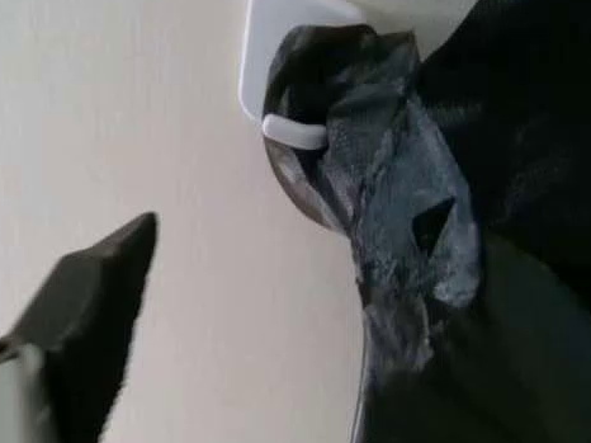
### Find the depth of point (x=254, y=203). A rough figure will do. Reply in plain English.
Estimated at 22 cm.

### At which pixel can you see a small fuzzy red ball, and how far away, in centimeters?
The camera can't see the small fuzzy red ball from here.

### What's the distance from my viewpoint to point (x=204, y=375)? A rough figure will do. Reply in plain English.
Maybe 32 cm.

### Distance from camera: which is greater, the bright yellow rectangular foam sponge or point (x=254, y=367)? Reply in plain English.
I can't answer that: there isn't a bright yellow rectangular foam sponge in the photo.

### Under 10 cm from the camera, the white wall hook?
Nope.

